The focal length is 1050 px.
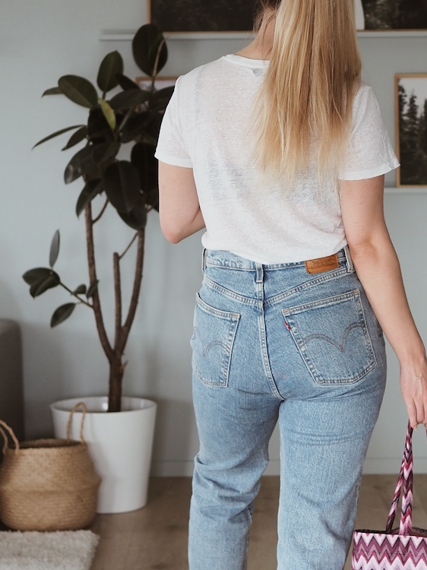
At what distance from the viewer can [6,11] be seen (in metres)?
3.71

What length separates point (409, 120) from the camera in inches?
145

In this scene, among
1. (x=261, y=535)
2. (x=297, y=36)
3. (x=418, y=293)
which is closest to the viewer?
(x=297, y=36)

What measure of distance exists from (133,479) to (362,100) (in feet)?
6.72

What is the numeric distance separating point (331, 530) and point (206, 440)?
281 mm

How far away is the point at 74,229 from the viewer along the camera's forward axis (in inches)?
149

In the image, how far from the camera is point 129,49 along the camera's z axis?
3.71 metres

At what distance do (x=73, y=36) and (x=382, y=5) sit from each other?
3.60ft

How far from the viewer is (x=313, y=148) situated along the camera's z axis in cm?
168

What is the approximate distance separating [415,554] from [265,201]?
0.63m

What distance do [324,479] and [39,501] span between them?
1644 mm

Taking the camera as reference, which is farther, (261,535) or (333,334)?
(261,535)

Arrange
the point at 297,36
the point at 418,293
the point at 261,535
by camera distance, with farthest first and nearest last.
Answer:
1. the point at 418,293
2. the point at 261,535
3. the point at 297,36

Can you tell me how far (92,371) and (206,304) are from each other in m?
2.09

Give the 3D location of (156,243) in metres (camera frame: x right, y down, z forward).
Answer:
(-0.20, -0.15, 3.78)

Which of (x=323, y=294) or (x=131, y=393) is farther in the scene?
(x=131, y=393)

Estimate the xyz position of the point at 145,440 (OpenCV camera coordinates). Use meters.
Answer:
(-0.22, 0.51, 3.50)

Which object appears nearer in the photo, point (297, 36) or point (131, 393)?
point (297, 36)

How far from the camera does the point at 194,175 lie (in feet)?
5.99

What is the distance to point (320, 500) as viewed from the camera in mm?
1786

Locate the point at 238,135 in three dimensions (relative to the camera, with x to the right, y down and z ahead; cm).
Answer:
(4, -25, 172)

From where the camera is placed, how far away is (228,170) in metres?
1.73

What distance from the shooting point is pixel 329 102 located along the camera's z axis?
1673 mm
